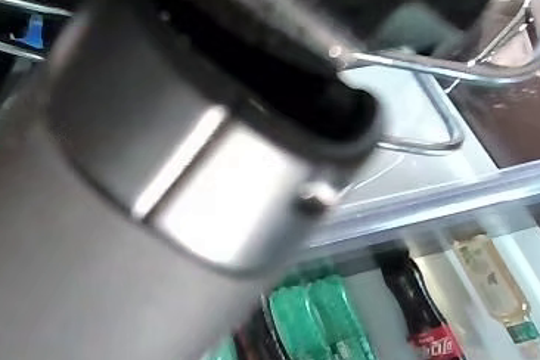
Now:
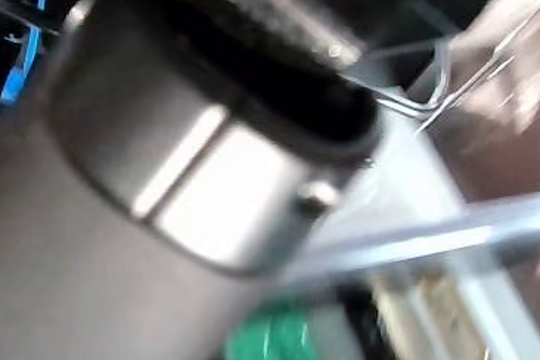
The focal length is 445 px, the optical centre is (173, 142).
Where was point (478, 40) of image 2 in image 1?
out of view
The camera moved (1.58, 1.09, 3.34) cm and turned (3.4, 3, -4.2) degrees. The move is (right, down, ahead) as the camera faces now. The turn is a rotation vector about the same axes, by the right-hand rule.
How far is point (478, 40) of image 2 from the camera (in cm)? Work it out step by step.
In image 1: out of view, so can't triangulate
Estimated depth ≈ 95.2 cm
